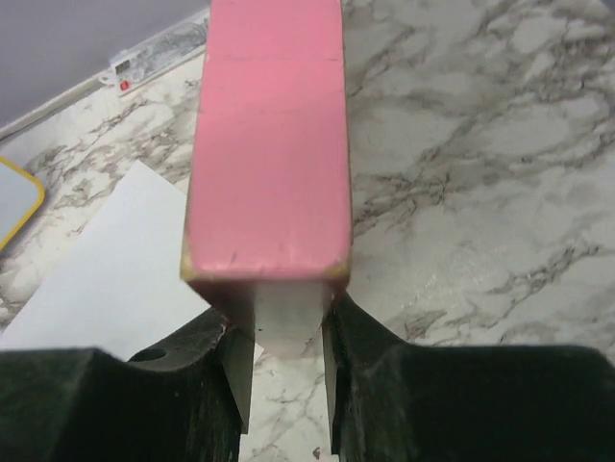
> i need the depth for the spot at [146, 65]
(Unit: metres) Digits only.
0.553
> how far between the spot at [291, 425] and the spot at [443, 323]
(Unit: metres) Digits only.
0.168
> Can you tell me which is farther away, the spot at [486, 426] or the spot at [84, 173]?
spot at [84, 173]
> How far away does the spot at [291, 425] sit from the point where this was shot, in metres? Digits only.
0.347
> Need depth of the spot at [74, 170] from the camera. (Unit: metres) Digits only.
0.530
> Do you think the spot at [361, 106] or the spot at [443, 323] is closer to the camera?
spot at [443, 323]
